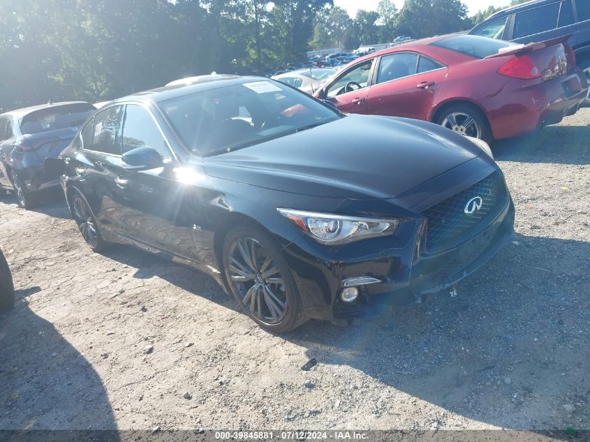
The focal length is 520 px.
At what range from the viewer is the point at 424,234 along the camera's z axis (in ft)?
9.68

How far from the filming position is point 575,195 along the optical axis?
485cm

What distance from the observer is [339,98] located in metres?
7.89

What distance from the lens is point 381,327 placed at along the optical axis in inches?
135

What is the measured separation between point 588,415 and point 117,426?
247 centimetres

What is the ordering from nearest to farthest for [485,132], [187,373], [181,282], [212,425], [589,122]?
[212,425], [187,373], [181,282], [485,132], [589,122]

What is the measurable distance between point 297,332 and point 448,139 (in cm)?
181

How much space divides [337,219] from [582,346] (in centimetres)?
152

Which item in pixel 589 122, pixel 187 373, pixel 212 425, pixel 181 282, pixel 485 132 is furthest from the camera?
pixel 589 122

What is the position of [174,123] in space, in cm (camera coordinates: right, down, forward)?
(-95, -77, 409)

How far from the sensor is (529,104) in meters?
5.84

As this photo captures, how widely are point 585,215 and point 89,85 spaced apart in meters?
42.5

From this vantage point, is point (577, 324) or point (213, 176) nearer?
point (577, 324)

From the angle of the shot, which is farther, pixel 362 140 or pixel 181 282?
pixel 181 282

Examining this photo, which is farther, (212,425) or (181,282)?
(181,282)

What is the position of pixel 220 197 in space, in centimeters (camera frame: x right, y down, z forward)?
(-50, -16, 347)

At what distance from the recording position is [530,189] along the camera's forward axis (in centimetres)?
526

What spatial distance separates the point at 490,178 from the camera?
3467mm

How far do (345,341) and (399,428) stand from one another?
2.86 ft

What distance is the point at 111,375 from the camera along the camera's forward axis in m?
3.49

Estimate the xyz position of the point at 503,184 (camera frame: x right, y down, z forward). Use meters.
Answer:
(1.45, -0.25, 3.60)

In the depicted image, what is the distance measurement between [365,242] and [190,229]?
148cm

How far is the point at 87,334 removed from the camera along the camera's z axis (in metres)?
4.11
